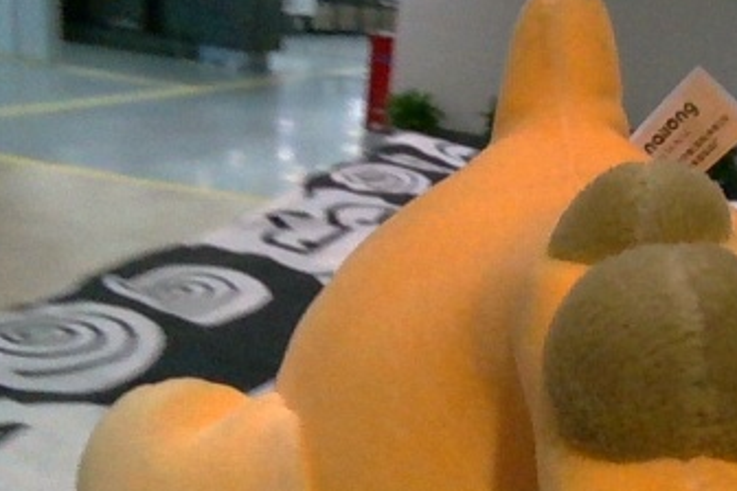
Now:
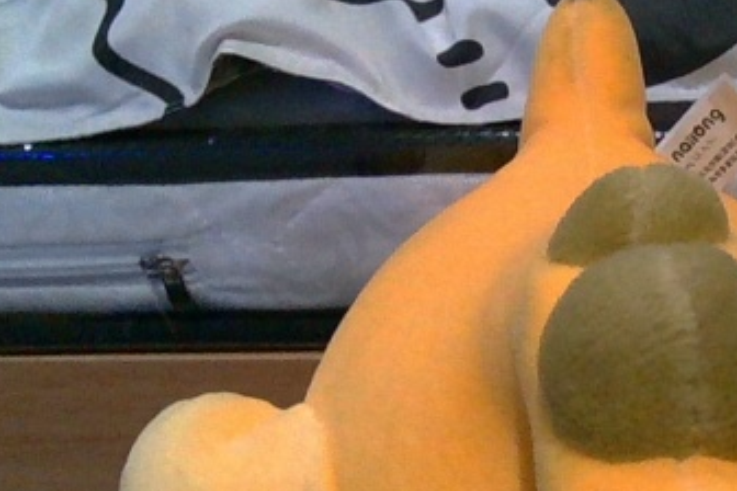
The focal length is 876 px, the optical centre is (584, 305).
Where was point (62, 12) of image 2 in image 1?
out of view
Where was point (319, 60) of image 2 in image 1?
out of view
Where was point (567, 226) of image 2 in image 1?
moved
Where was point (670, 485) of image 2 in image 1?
moved
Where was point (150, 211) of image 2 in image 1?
out of view
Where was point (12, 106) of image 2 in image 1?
out of view
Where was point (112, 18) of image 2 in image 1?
out of view
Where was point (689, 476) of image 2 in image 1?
moved
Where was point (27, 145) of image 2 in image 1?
out of view
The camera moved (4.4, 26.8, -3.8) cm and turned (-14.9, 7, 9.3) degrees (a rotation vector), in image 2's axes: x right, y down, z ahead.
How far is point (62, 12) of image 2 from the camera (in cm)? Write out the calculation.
In image 1: out of view, so can't triangulate
Depth ≈ 28.8 cm
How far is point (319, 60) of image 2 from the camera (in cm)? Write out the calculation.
In image 1: out of view, so can't triangulate
Depth ≈ 27.6 cm
